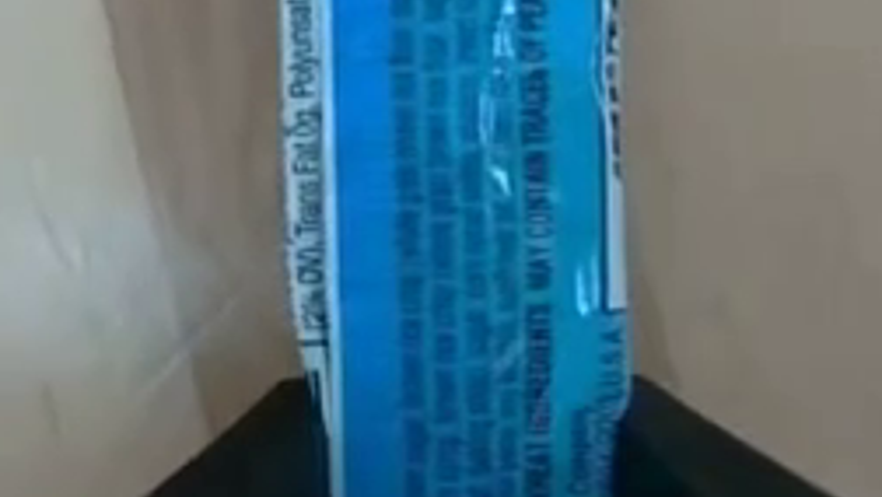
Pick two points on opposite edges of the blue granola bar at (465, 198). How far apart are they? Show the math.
True size: about 2.9 cm
Opposite edges: (285, 203), (621, 194)
Size in the image = sqrt((621 - 285)^2 + (203 - 194)^2) = 336 px
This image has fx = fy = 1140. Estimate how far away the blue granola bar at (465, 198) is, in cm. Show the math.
Distance from the camera = focal length * true size / size in the image = 1140 * 2.9 / 336 = 9.8 cm
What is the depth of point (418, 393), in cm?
9.6
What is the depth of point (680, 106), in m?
0.112
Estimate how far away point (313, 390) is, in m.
0.098
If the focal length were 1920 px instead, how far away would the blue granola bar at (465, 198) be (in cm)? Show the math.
Distance from the camera = focal length * true size / size in the image = 1920 * 2.9 / 336 = 16.6 cm
